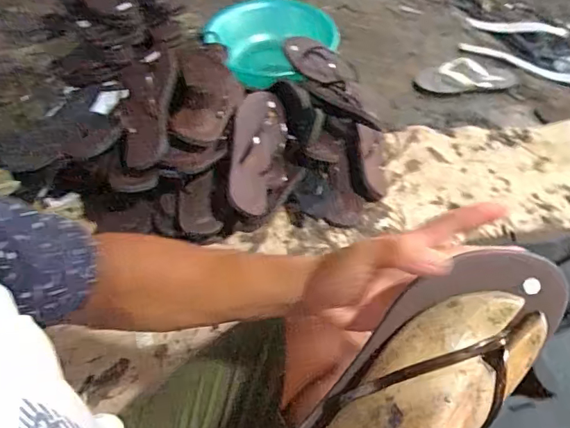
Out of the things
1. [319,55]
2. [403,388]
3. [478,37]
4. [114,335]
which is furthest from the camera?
[478,37]

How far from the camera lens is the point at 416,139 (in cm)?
100.4

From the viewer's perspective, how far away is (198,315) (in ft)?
1.384

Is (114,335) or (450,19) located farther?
(450,19)

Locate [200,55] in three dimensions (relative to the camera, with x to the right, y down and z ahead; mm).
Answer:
(-154, -293, 881)

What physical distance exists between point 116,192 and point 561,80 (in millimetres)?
1139

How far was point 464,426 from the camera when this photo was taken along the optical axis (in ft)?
0.945

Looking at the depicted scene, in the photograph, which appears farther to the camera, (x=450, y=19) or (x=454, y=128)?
(x=450, y=19)

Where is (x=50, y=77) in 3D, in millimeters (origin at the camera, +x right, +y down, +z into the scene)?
(-591, -345, 1237)

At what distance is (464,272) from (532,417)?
16.88 inches

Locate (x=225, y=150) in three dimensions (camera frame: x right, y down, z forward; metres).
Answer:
(-0.099, -0.107, 0.802)

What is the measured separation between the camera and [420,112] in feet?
3.606

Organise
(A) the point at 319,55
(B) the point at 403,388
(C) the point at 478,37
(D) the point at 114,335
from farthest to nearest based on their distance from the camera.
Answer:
(C) the point at 478,37
(A) the point at 319,55
(D) the point at 114,335
(B) the point at 403,388

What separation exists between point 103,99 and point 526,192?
940 mm

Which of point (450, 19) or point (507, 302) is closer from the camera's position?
point (507, 302)

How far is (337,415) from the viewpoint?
321mm

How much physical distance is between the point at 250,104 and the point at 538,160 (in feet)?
2.072

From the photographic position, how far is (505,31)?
52.14 inches

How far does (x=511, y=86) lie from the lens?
3.710 ft

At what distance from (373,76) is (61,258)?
0.918m

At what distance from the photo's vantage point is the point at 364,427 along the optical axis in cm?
30.1

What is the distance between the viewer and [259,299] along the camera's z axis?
40.4 cm

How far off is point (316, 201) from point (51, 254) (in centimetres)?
59.0
